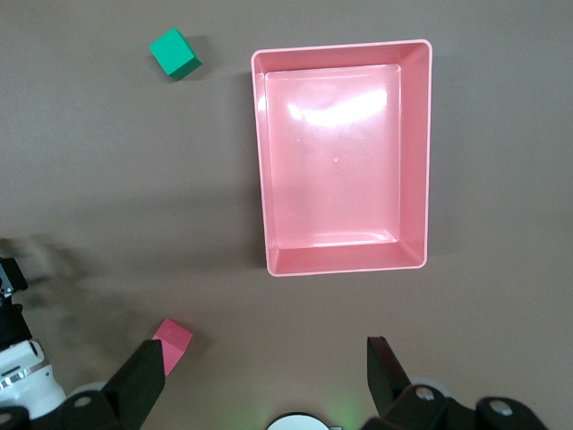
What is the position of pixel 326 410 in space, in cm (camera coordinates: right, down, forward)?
(7.7, 39.5, 70.0)

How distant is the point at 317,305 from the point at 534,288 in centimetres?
40.3

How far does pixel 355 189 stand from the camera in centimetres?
59.3

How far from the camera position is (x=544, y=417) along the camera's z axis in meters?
0.699

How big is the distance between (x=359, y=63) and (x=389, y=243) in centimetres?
30.2

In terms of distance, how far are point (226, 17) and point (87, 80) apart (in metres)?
0.246

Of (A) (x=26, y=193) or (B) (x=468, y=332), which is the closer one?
(A) (x=26, y=193)

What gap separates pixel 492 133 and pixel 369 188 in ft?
0.727

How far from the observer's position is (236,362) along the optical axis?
26.54 inches

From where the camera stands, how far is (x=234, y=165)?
1.920ft

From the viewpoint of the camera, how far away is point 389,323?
65.2 cm

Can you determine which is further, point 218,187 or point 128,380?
point 218,187

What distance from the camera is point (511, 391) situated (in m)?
0.685

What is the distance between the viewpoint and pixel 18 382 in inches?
17.74

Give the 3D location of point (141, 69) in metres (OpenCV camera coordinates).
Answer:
(-0.236, -0.235, 0.550)

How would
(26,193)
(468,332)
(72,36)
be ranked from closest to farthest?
(72,36) → (26,193) → (468,332)

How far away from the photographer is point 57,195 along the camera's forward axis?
598 millimetres

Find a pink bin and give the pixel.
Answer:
(260, 180)
